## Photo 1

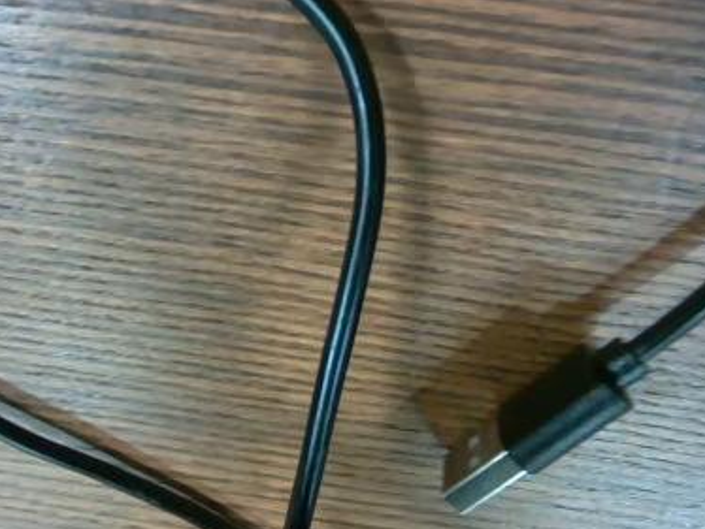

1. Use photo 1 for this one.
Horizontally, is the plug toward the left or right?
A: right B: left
A
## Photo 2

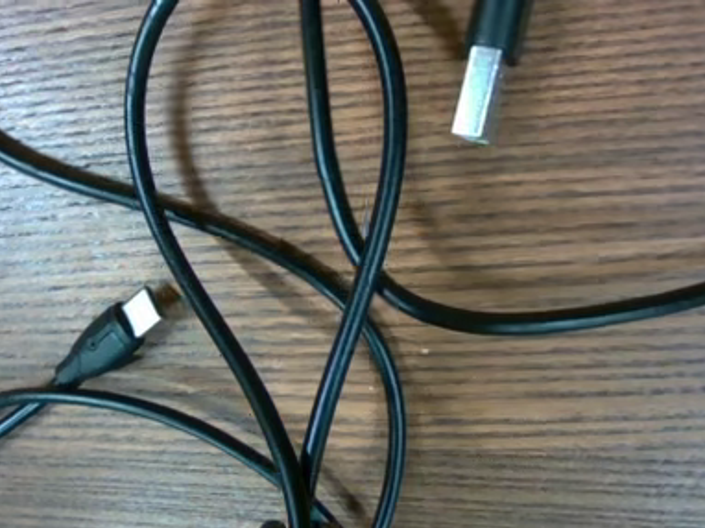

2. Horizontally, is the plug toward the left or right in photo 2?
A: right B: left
B
